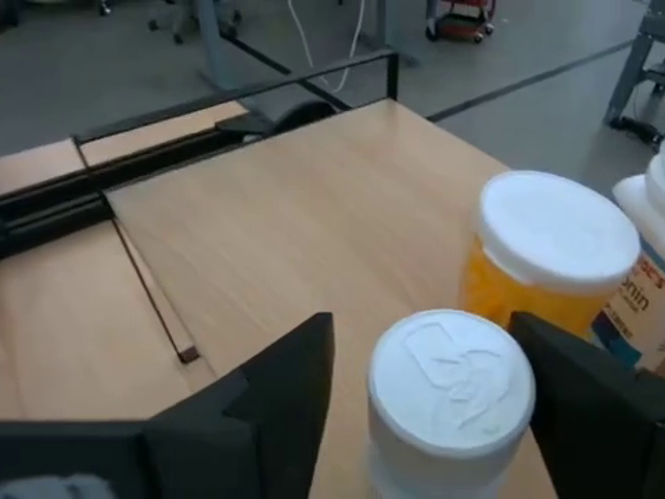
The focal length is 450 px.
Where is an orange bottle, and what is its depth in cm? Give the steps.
Location: (552, 264)
Endpoints: (475, 239), (628, 272)
Size in the image = √((628 − 475)² + (272 − 239)²) = 157 px
Physical size ≈ 4.0 cm
Depth = focal length × physical size / size in the image = 450 × 4.0 / 157 = 11.5 cm
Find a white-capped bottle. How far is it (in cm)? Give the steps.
Location: (449, 377)
Endpoints: (369, 404), (534, 404)
Size in the image = 534 − 369 = 165 px
Physical size ≈ 3.1 cm
Depth = focal length × physical size / size in the image = 450 × 3.1 / 165 = 8.5 cm
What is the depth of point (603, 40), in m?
3.250
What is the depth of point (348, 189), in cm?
24.7
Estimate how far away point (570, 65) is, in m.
2.904
